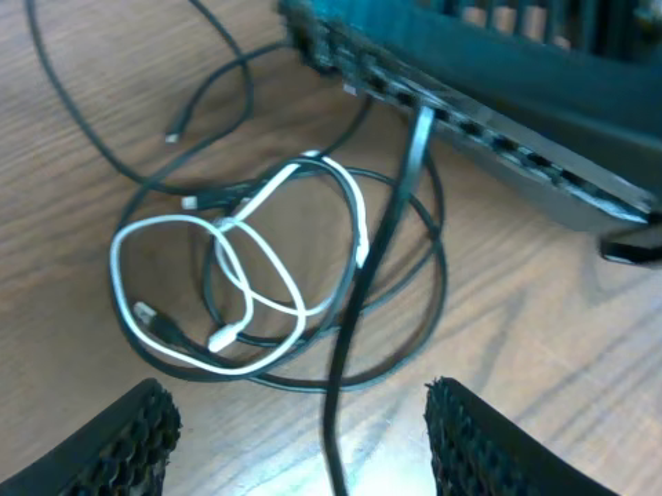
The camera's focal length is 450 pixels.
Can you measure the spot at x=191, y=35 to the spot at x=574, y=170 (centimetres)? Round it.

32 cm

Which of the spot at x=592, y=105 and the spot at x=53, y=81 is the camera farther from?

The spot at x=53, y=81

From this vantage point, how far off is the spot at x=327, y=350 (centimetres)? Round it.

28 cm

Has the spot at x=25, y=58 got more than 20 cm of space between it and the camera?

Yes

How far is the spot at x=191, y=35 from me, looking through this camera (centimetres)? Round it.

33 cm

